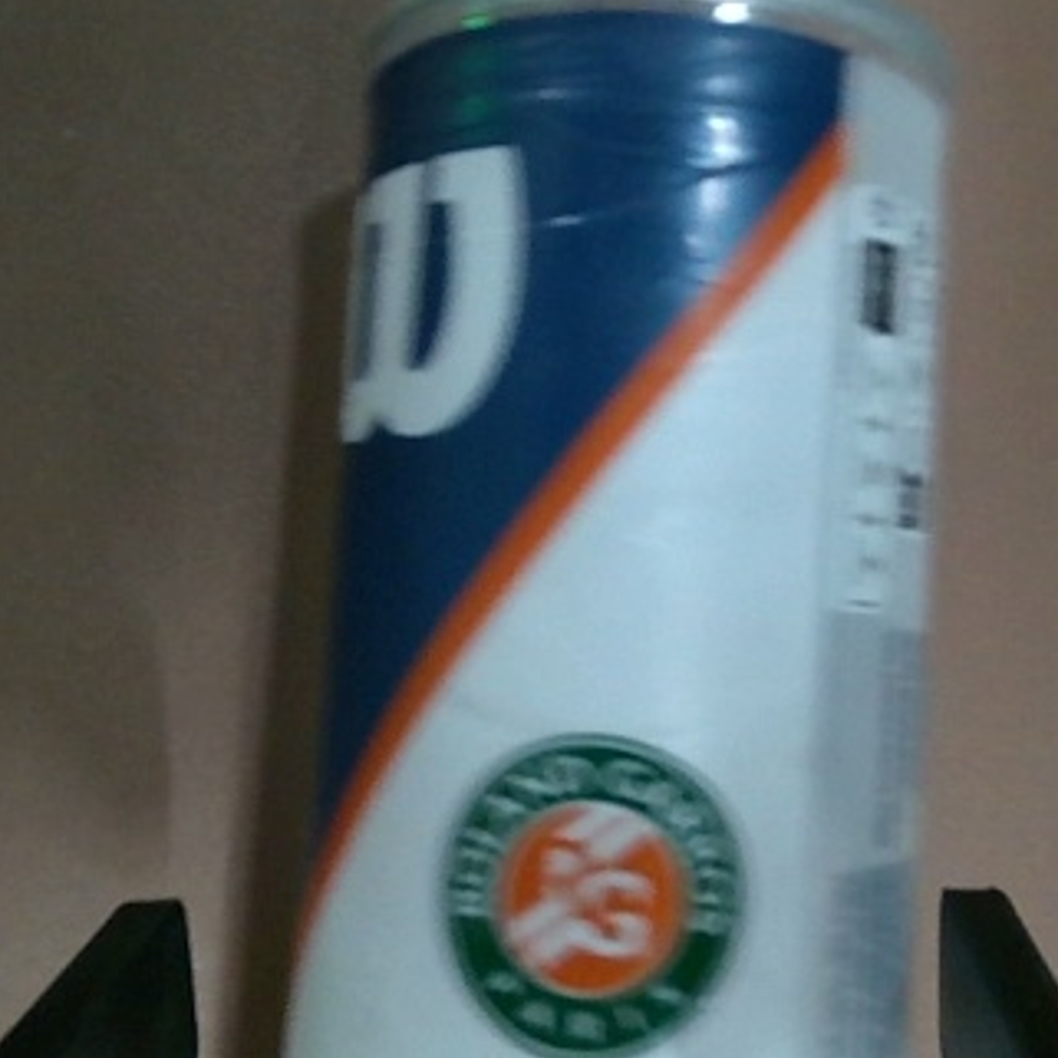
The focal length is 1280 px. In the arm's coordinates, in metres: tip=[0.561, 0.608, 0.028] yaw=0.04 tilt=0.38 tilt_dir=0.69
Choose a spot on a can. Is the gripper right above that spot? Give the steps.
Can: pixel (598, 1013)
Where the gripper would land: (570, 937)
Error right in the picture ≈ -0.002 m
Error up in the picture ≈ -0.005 m
Picture right, in the arm's axes = (cos(yaw), sin(yaw)) = (cos(0.04), sin(0.04)) = (0.999, 0.040)
Picture up, in the arm's axes = (-sin(yaw), cos(yaw)) = (-0.040, 0.999)
Move = error right × picture right + error up × picture up = -0.002 × (0.999, 0.040) + (-0.005) × (-0.040, 0.999) = (-0.002, -0.005) m
Target = tip + move = (0.561, 0.608) + (-0.002, -0.005) = (0.559, 0.603) m
Distance to move = √((-0.002)² + (-0.005)²) = 0.005 m
Lined up (within 0.02 m)? 0.005 < 0.02, so yes
